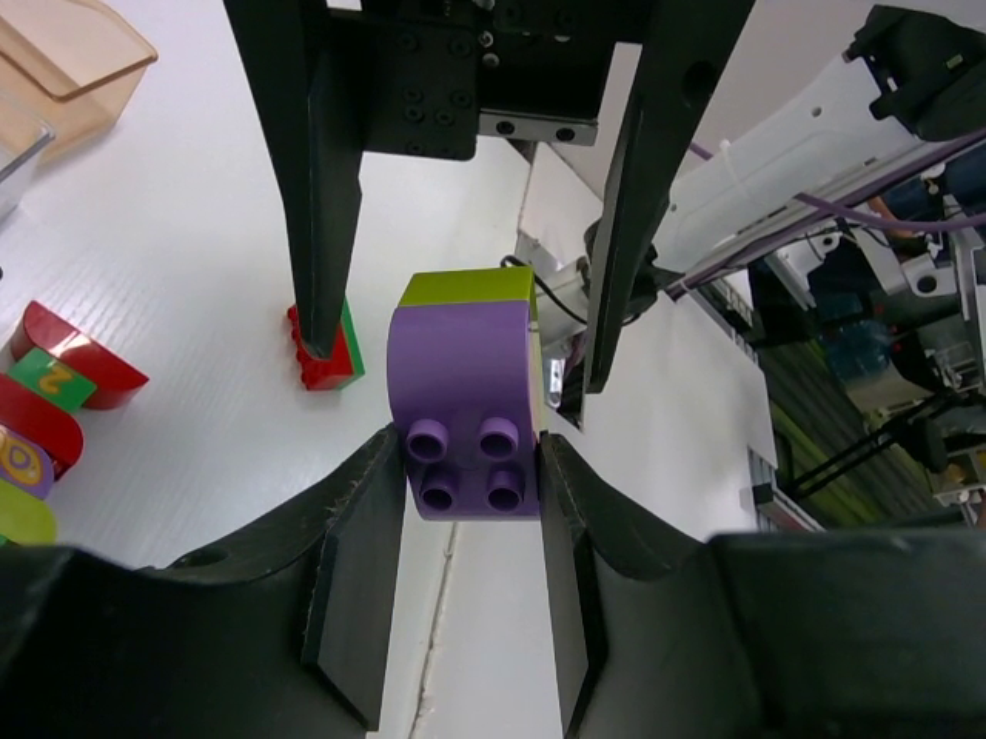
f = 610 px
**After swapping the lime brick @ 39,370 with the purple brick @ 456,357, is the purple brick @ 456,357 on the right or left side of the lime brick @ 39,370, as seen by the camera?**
Left.

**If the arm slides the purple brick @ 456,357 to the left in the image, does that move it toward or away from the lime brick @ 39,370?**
Toward.

